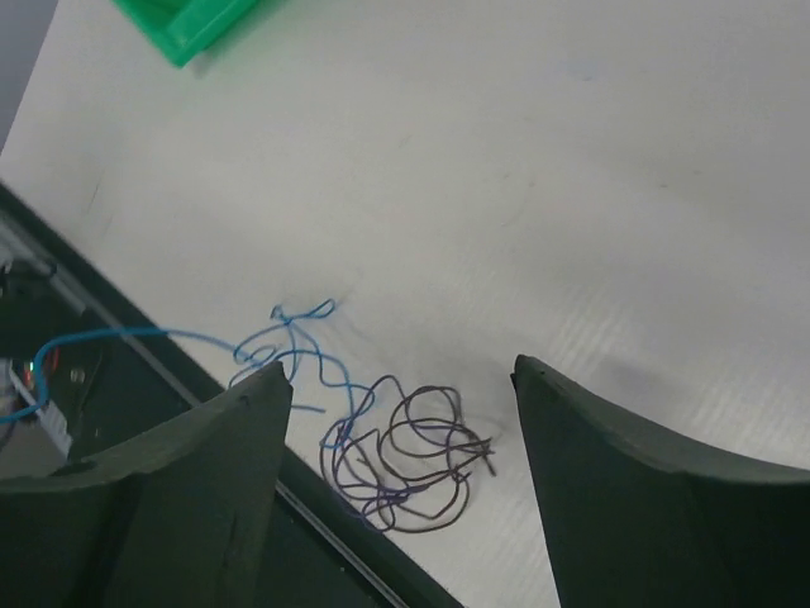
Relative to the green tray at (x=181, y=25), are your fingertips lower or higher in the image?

Lower.

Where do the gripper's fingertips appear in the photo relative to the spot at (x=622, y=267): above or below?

Below.

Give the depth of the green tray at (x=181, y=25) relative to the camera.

About 15.4 inches.

